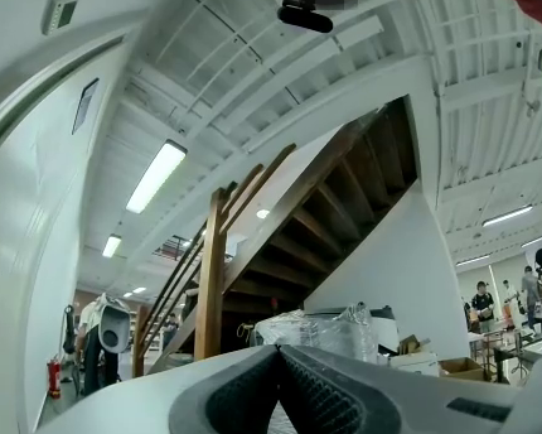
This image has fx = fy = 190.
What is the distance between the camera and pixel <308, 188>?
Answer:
Roughly 1.68 meters.
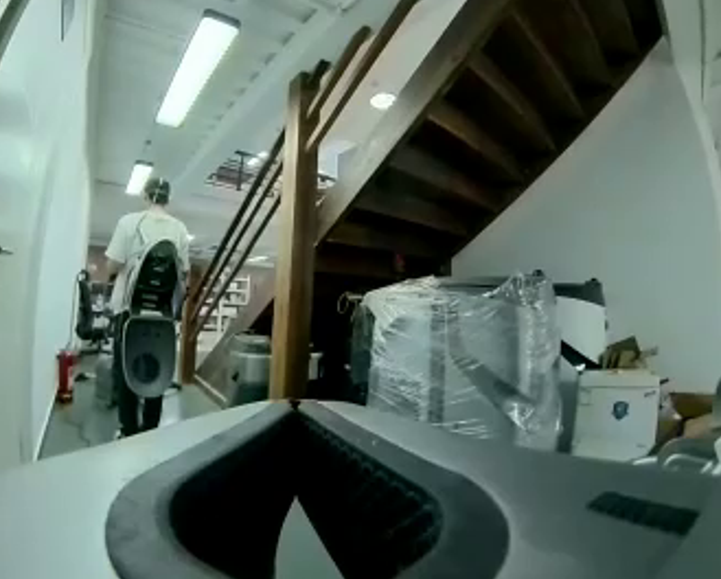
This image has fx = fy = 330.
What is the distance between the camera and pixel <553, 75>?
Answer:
Roughly 1.75 meters.
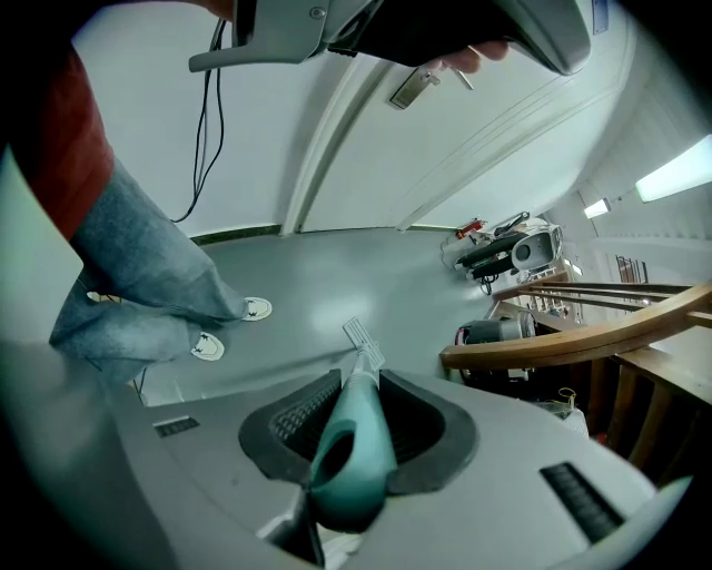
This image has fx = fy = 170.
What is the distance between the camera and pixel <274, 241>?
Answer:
Roughly 1.09 meters.
